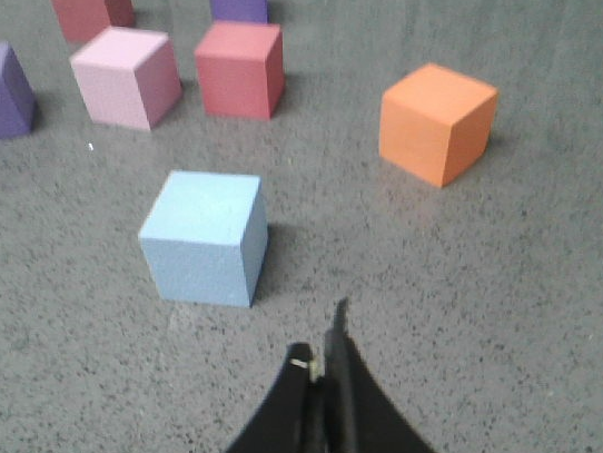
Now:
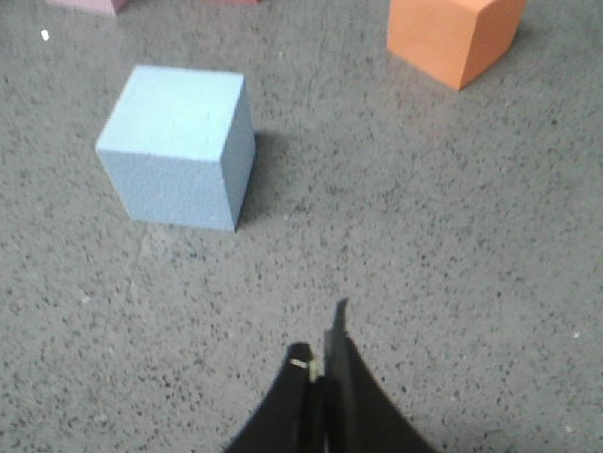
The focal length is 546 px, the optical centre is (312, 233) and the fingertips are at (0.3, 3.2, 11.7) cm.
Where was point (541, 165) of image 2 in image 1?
[514, 249]
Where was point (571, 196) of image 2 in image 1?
[541, 275]
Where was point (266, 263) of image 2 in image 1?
[277, 334]
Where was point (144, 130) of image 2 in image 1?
[177, 222]
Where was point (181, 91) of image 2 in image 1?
[209, 190]
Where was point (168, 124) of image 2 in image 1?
[197, 216]
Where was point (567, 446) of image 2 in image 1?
out of view
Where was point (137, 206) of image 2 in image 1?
[168, 286]
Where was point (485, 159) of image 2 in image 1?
[465, 245]
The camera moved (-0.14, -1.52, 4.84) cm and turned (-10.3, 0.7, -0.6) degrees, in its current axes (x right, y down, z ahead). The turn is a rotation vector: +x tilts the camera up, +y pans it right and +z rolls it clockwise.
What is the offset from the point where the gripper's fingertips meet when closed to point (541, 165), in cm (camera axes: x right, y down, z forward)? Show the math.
Match in image 1: (514, 249)
Lens distortion: small
Without the rotation = (514, 249) rotated by (10.3, -0.7, 0.6) degrees = (509, 152)
Parallax in x = 509 - 541 = -32 px
Pixels from centre = 509 - 312 = 197 px
Depth = (focal length * move right - pixels from centre * move ahead) / parallax = (546 * (-0.14) - 197 * 4.84) / (-32) = (-76.44 - 953.48) / (-32) = -1029.92 / (-32) = 32.2 cm
Right of the camera = (x - centre x) * depth / focal length = (541 - 312) * 32.2 / 546 = 13.5 cm
Down from the camera = (y - centre y) * depth / focal length = (165 - 233) * 32.2 / 546 = -4.0 cm
Offset = (right, down, depth) - fingertips = (13.5, -4.0, 32.2) - (0.3, 3.2, 11.7) = (13.2, -7.2, 20.5) cm
Is that point where the fingertips would close? no
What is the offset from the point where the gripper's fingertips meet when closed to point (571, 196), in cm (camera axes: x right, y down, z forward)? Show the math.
Match in image 1: (541, 275)
Lens distortion: small
Without the rotation = (541, 275) rotated by (10.3, -0.7, 0.6) degrees = (534, 179)
Parallax in x = 534 - 571 = -37 px
Pixels from centre = 534 - 312 = 222 px
Depth = (focal length * move right - pixels from centre * move ahead) / parallax = (546 * (-0.14) - 222 * 4.84) / (-37) = (-76.44 - 1074.48) / (-37) = -1150.92 / (-37) = 31.1 cm
Right of the camera: about 14.6 cm
Down from the camera: about -2.1 cm
Offset = (right, down, depth) - fingertips = (14.6, -2.1, 31.1) - (0.3, 3.2, 11.7) = (14.3, -5.3, 19.4) cm
Is that point where the fingertips would close? no
